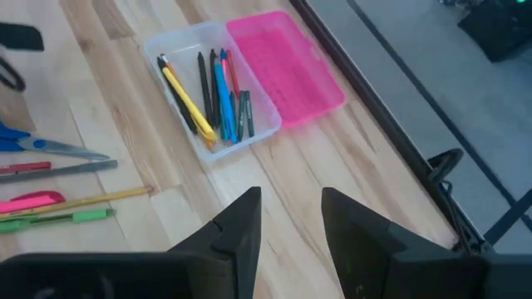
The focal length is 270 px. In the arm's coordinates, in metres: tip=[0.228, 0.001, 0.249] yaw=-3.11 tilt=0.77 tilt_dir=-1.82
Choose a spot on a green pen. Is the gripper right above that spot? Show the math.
Green pen: pixel (17, 223)
Going straight down, the gripper lands at: (220, 238)
Gap right in the picture ≈ -0.228 m
Gap up in the picture ≈ 0.011 m
Picture right, in the arm's axes = (cos(yaw), sin(yaw)) = (cos(-3.11), sin(-3.11)) = (-1.000, -0.032)
Picture up, in the arm's axes = (-sin(yaw), cos(yaw)) = (0.032, -1.000)
Move = gap right × picture right + gap up × picture up = -0.228 × (-1.000, -0.032) + 0.011 × (0.032, -1.000) = (0.228, -0.004) m
Goal = tip + move = (0.228, 0.001) + (0.228, -0.004) = (0.456, -0.003) m
Distance to move = √(0.228² + (-0.004)²) = 0.228 m
Lined up (within 0.02 m)? 0.228 ≥ 0.02, so no
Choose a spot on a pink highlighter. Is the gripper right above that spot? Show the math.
Pink highlighter: pixel (30, 200)
Going straight down, the gripper lands at: (220, 238)
Gap right in the picture ≈ -0.221 m
Gap up in the picture ≈ 0.037 m
Picture right, in the arm's axes = (cos(yaw), sin(yaw)) = (cos(-3.11), sin(-3.11)) = (-1.000, -0.032)
Picture up, in the arm's axes = (-sin(yaw), cos(yaw)) = (0.032, -1.000)
Move = gap right × picture right + gap up × picture up = -0.221 × (-1.000, -0.032) + 0.037 × (0.032, -1.000) = (0.222, -0.030) m
Goal = tip + move = (0.228, 0.001) + (0.222, -0.030) = (0.450, -0.029) m
Distance to move = √(0.222² + (-0.030)²) = 0.224 m
Lined up (within 0.02 m)? 0.224 ≥ 0.02, so no
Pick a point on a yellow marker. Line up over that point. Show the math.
Yellow marker: pixel (205, 129)
Going straight down, the gripper lands at: (220, 238)
Gap right in the picture ≈ -0.031 m
Gap up in the picture ≈ 0.147 m
Picture right, in the arm's axes = (cos(yaw), sin(yaw)) = (cos(-3.11), sin(-3.11)) = (-1.000, -0.032)
Picture up, in the arm's axes = (-sin(yaw), cos(yaw)) = (0.032, -1.000)
Move = gap right × picture right + gap up × picture up = -0.031 × (-1.000, -0.032) + 0.147 × (0.032, -1.000) = (0.036, -0.146) m
Goal = tip + move = (0.228, 0.001) + (0.036, -0.146) = (0.264, -0.145) m
Distance to move = √(0.036² + (-0.146)²) = 0.150 m
Lined up to begin with (within 0.02 m)? 0.150 ≥ 0.02, so no
